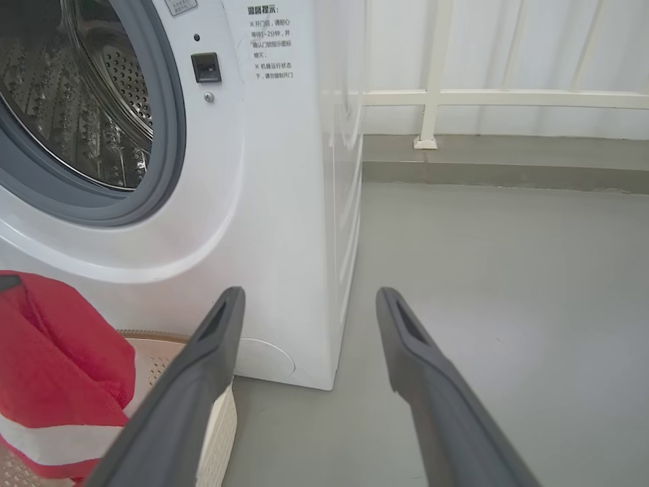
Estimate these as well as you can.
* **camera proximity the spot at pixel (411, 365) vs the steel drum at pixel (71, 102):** the spot at pixel (411, 365)
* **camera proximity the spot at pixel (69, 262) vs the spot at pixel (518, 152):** the spot at pixel (69, 262)
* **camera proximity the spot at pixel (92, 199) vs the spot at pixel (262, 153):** the spot at pixel (262, 153)
